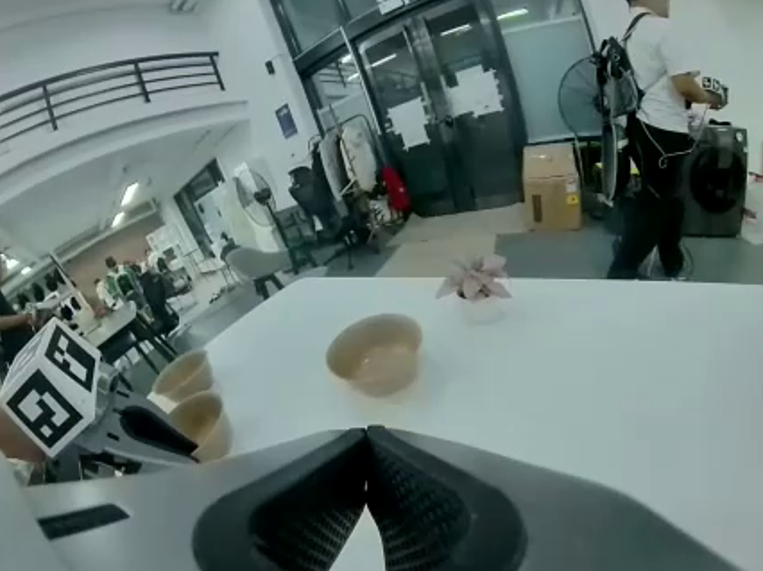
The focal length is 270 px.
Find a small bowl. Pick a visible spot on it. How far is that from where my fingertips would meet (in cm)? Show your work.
Where the fingertips would meet: at (348, 423), depth ≈ 10.7 cm
Small bowl: at (373, 355), depth ≈ 35.5 cm
Ahead = object depth - fingertip depth = 35.5 - 10.7 = 24.8 cm
Right of the fingertips ≈ 1.8 cm
Down from the fingertips ≈ 2.6 cm
Total distance = √(ahead² + right² + down²) = √(24.8² + 1.8² + 2.6²) = 25.0 cm
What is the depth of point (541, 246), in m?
1.945
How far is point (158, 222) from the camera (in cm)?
447.3
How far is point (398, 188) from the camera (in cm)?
310.7
